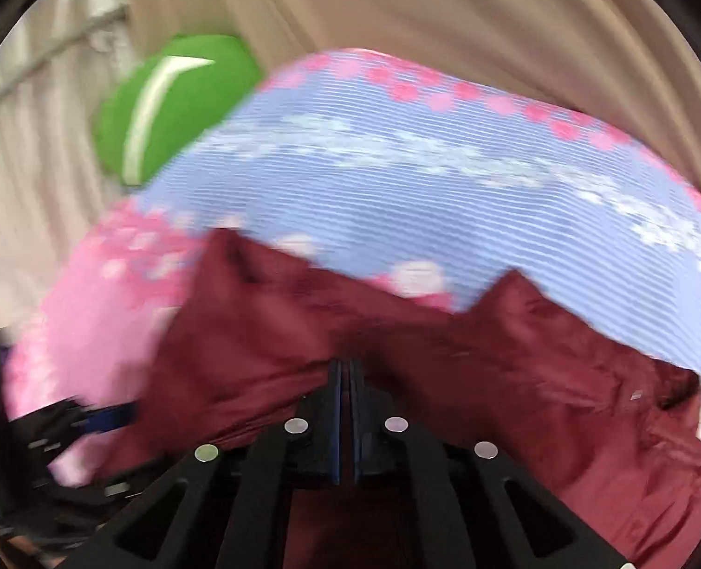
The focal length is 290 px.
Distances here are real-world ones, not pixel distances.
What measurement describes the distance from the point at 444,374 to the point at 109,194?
2.295 feet

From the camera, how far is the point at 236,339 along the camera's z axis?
0.486 feet

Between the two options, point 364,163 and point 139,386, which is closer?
point 139,386

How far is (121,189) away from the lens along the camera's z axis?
1.406 ft

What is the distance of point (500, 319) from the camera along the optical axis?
0.432 feet

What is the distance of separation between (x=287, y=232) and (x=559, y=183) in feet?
0.798

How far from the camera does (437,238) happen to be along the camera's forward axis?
20.6 centimetres

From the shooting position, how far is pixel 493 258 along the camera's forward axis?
0.184 meters

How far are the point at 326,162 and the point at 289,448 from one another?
0.916 ft

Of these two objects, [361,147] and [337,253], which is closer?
[337,253]

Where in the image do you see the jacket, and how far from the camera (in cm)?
(505,381), 11.1 cm

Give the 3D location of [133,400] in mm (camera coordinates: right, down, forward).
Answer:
(-166, 87, 161)

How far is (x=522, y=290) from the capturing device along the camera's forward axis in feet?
0.451

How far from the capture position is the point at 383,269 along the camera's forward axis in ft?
0.686

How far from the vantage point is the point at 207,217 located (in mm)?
296

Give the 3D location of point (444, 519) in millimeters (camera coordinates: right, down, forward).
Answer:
(19, 46, 40)

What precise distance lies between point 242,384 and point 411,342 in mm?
89
